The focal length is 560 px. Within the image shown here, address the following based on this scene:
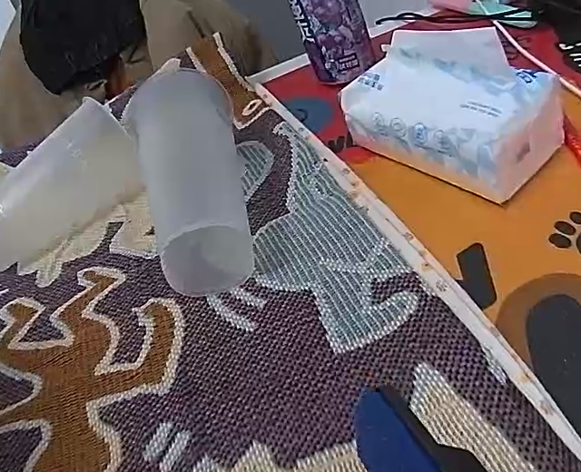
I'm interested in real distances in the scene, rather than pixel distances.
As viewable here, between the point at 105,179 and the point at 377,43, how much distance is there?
0.322 metres

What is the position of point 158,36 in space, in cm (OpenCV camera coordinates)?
(-20.9, -33.6, 87.7)

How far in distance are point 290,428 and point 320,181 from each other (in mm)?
194

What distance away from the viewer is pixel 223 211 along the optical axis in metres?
0.317

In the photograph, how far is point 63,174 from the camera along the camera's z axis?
1.433 ft

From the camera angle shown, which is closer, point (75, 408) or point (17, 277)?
point (75, 408)

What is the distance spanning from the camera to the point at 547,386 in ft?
0.766

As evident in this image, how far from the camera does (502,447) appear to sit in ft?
0.666

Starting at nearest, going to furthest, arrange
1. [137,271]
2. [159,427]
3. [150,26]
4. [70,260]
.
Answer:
[159,427]
[137,271]
[70,260]
[150,26]

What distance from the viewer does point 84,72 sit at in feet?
3.212

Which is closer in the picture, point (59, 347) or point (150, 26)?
point (59, 347)

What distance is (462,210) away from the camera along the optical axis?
0.345 m

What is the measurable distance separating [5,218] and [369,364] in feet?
1.081

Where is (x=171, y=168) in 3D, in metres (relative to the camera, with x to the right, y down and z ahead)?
(-0.078, -0.045, 0.361)

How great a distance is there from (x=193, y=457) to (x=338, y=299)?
4.52 inches

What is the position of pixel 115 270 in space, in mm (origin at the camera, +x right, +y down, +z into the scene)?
(-124, 25, 383)

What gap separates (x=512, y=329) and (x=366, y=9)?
1.402 m

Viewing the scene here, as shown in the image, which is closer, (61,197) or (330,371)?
(330,371)

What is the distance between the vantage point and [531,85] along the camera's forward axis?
320 millimetres

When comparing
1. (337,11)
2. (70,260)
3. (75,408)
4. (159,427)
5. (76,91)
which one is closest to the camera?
(159,427)

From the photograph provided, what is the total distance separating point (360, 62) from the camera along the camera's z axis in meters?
0.514

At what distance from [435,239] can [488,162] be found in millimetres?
56

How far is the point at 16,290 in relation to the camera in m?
0.399
